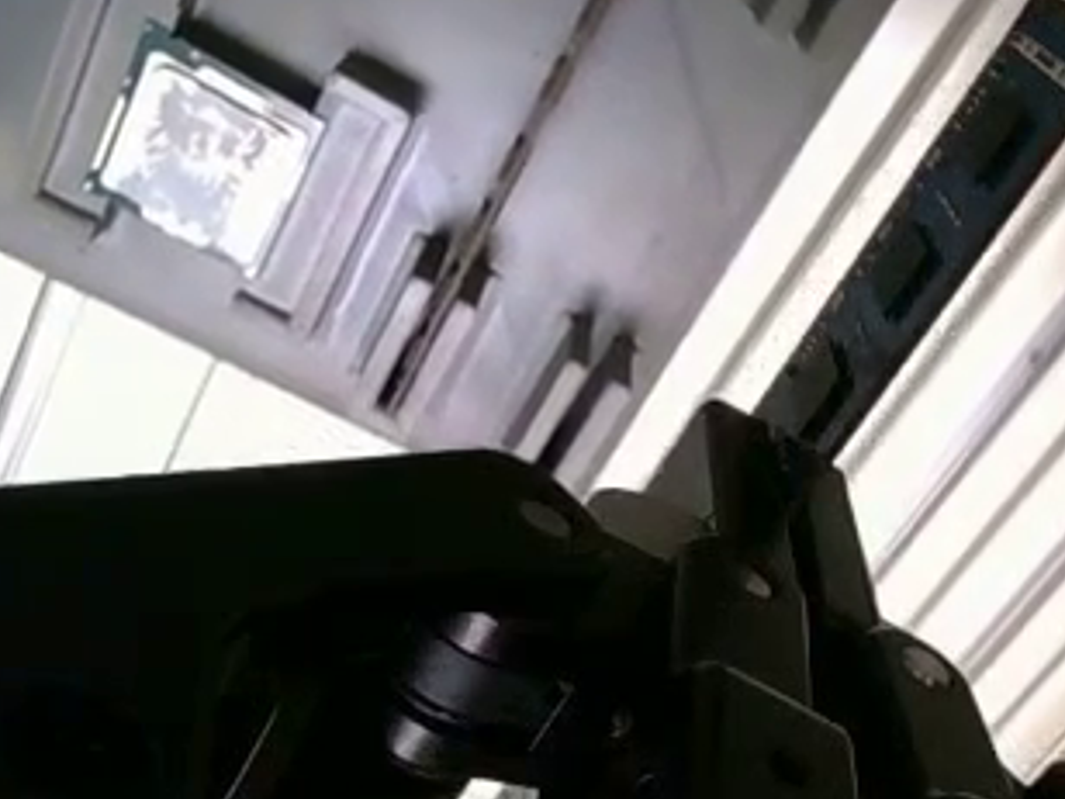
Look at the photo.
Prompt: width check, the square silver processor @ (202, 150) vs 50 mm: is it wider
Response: Nope.

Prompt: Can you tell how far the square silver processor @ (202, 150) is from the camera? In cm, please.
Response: About 26.9 cm.

